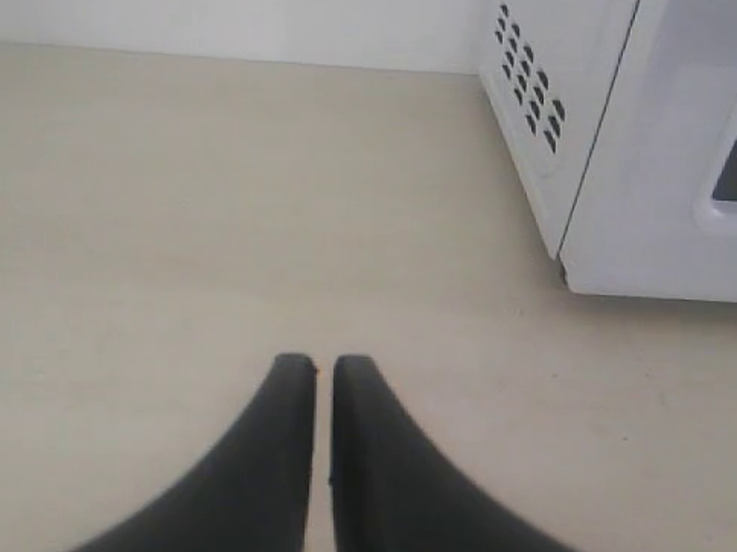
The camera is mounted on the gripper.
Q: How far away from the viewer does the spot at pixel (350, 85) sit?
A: 61.8 cm
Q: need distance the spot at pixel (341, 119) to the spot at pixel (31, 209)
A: 23.6 cm
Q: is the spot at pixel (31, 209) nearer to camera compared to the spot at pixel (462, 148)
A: yes
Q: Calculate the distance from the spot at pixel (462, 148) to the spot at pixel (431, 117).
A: 5.1 cm
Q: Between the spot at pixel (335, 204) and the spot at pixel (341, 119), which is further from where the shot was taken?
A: the spot at pixel (341, 119)
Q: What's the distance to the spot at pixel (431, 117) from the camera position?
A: 58.4 cm
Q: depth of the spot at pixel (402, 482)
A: 8.0 cm
